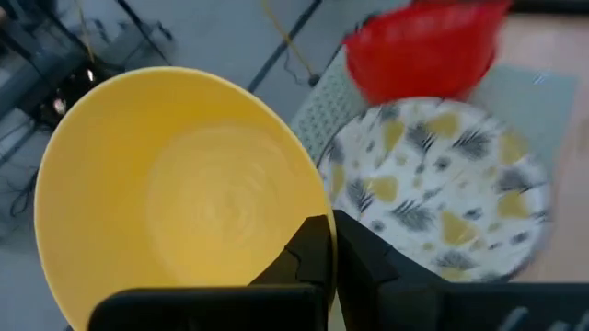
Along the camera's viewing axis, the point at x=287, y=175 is 122 millimeters out.
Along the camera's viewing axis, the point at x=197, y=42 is 2341 millimeters out.
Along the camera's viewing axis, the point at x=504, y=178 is 174 millimeters out.
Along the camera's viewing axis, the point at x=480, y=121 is 182 millimeters out.
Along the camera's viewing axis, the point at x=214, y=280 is 137 millimeters out.
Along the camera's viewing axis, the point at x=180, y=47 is 2385 millimeters out.
